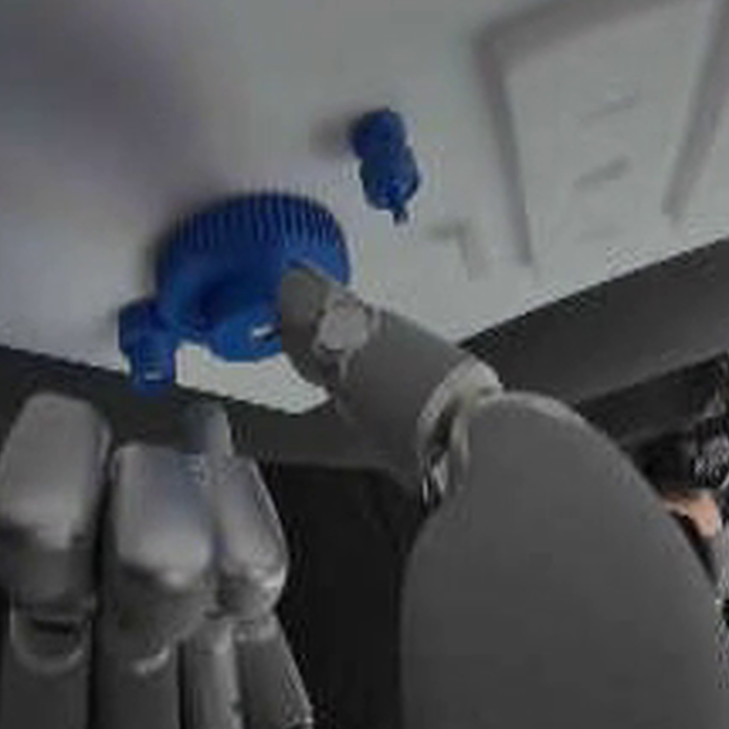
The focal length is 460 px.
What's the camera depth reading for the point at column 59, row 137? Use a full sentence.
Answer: The point at column 59, row 137 lies at roughly 7.9 centimeters from the camera.
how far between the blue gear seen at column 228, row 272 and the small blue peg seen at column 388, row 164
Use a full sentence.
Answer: From the blue gear seen at column 228, row 272 to the small blue peg seen at column 388, row 164 it is 4.9 centimeters.
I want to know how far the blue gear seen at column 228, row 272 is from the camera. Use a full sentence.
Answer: The camera depth at the blue gear seen at column 228, row 272 is 12.2 centimeters.
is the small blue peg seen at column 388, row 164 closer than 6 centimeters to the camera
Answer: no
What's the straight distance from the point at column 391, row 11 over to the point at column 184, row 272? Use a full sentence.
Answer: Measured point to point, the point at column 391, row 11 and the point at column 184, row 272 are 7.2 centimeters apart.
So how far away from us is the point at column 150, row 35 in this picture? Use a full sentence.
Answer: The camera is separated from the point at column 150, row 35 by 7.1 centimeters.
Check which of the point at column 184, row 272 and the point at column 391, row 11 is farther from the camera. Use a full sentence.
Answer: Between the point at column 184, row 272 and the point at column 391, row 11, the object deeper in the scene is the point at column 184, row 272.
